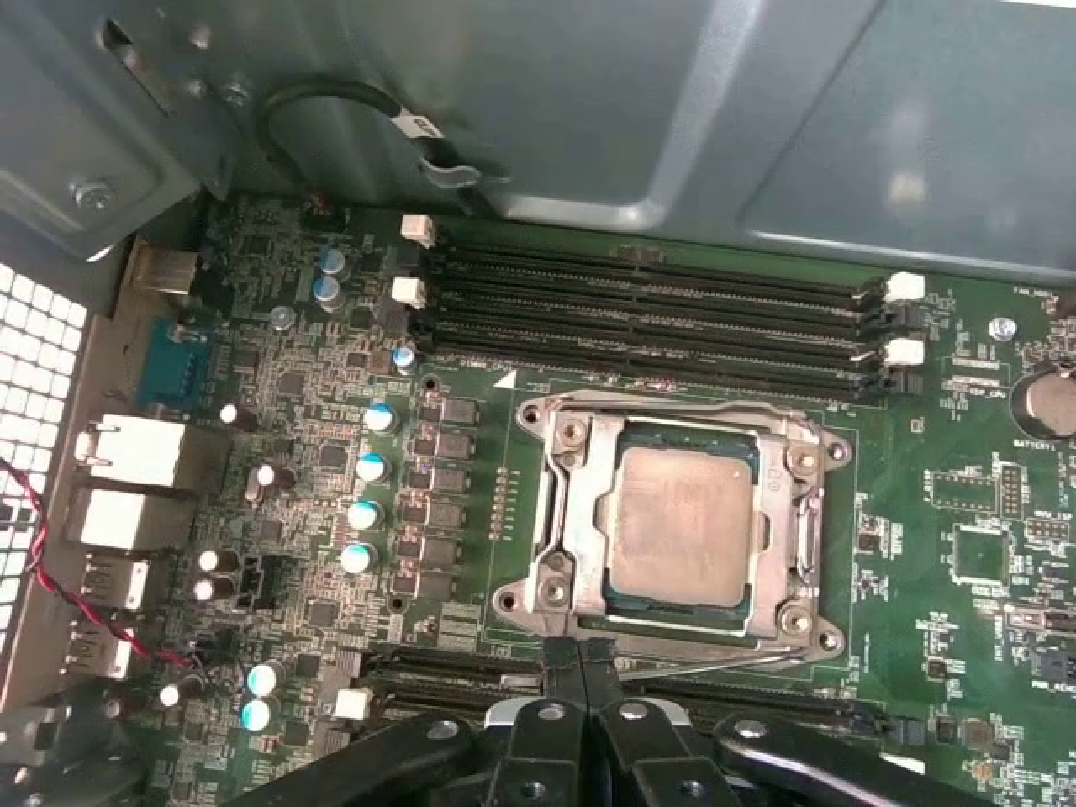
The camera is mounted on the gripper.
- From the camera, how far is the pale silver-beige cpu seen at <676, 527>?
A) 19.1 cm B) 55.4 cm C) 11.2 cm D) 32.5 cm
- A)
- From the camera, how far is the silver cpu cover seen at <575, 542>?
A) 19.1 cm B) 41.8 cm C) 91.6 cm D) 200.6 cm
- A)
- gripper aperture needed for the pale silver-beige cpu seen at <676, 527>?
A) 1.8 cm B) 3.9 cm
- B)
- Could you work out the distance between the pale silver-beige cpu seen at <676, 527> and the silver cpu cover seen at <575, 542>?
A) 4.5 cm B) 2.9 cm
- B)
